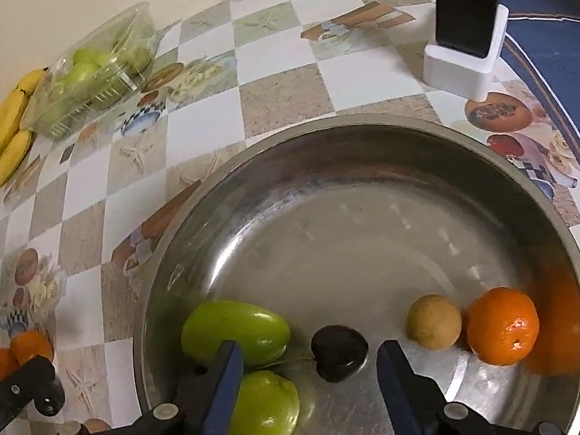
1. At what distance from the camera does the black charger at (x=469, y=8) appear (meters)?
0.133 meters
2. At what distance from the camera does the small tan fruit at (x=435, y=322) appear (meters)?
0.138 meters
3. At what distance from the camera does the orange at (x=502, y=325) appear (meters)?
0.123 meters
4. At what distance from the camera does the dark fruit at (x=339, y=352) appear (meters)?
0.145 meters
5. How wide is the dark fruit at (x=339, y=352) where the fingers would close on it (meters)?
0.026 meters
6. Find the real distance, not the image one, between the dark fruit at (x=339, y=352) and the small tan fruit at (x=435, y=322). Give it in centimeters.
4.5 centimeters
